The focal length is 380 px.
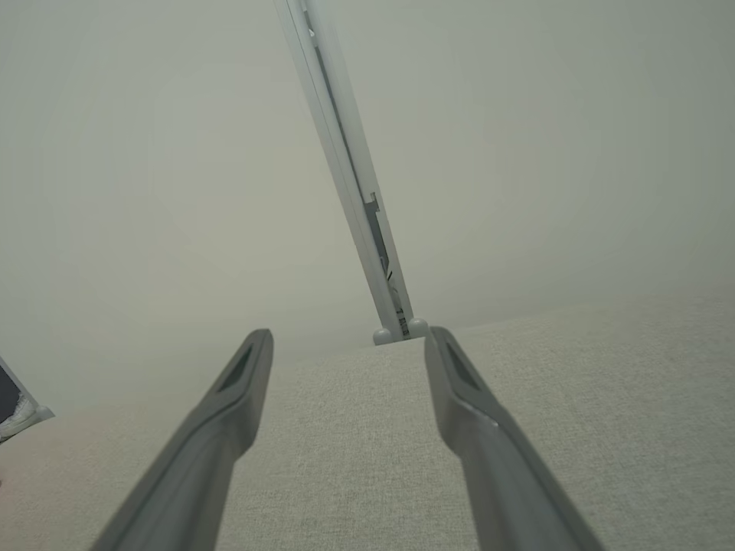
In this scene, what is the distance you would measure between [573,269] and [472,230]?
0.19m

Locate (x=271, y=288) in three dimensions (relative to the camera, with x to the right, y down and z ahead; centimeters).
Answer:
(-19.5, 2.7, 75.2)

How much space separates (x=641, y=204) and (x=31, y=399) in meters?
1.45

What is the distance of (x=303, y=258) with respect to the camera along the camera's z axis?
724mm

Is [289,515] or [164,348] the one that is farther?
[164,348]

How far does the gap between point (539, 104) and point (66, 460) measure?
0.80m

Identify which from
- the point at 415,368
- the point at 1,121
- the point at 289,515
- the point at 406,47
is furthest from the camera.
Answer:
the point at 1,121

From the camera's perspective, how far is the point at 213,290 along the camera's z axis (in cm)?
76.4

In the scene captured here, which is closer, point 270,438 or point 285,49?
point 270,438

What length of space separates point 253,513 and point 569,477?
0.22 meters

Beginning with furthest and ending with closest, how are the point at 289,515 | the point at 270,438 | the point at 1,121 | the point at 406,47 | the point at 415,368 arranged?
1. the point at 1,121
2. the point at 406,47
3. the point at 415,368
4. the point at 270,438
5. the point at 289,515

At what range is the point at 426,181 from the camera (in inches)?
26.01

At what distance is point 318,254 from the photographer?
0.72 m

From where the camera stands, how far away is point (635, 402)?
27.4cm

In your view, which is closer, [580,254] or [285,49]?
[285,49]

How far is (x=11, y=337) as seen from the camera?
0.85 metres

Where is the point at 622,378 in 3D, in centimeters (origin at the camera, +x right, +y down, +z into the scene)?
(19.8, 8.1, 30.0)

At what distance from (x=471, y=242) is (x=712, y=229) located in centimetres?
38.1

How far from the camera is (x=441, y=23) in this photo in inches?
22.60

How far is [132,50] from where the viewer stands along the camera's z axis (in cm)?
61.3

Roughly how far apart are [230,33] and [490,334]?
0.59 m

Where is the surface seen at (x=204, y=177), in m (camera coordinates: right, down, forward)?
(-0.296, -0.178, 0.680)

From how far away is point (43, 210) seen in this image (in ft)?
2.38
